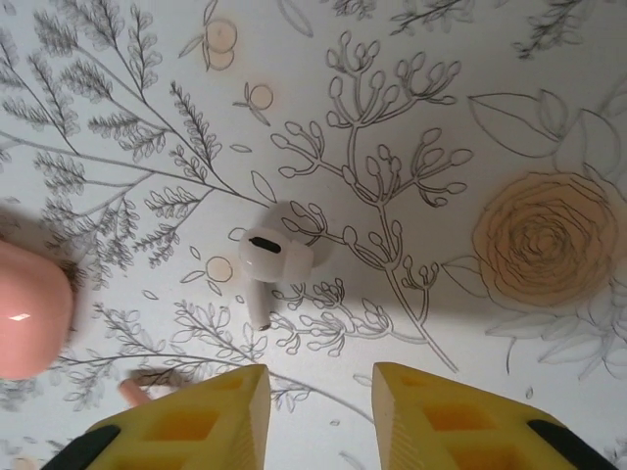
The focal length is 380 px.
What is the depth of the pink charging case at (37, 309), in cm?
12.8
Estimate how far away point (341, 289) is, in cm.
11.8
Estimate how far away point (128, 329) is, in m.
0.14
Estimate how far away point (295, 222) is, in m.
0.12
